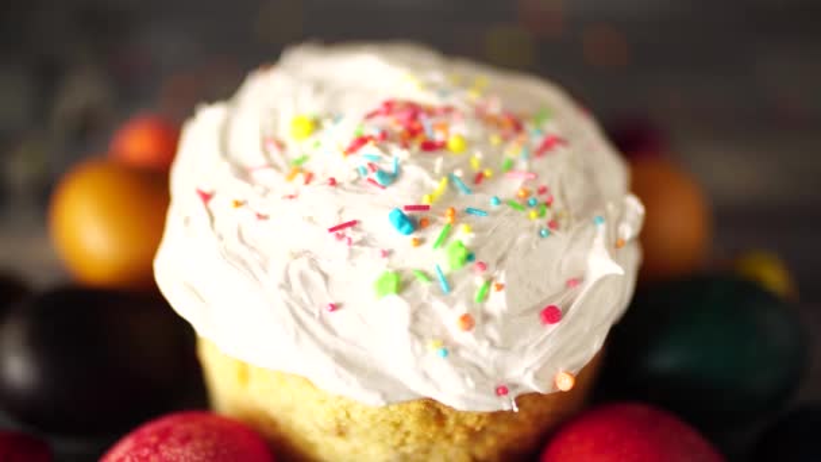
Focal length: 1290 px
line length the white cream swirl located at (322, 185) to the green egg located at (708, 349): 12.6 centimetres
the green egg located at (708, 349) real width: 4.5 centimetres
dist the orange egg located at (110, 222) to the red egg located at (146, 142): 6.1 centimetres
the red egg located at (146, 142) z distance from camera: 47.2 centimetres
the orange egg located at (110, 222) span across: 4.1 centimetres
farther object (the white cream swirl | the orange egg located at (110, 222)): the orange egg
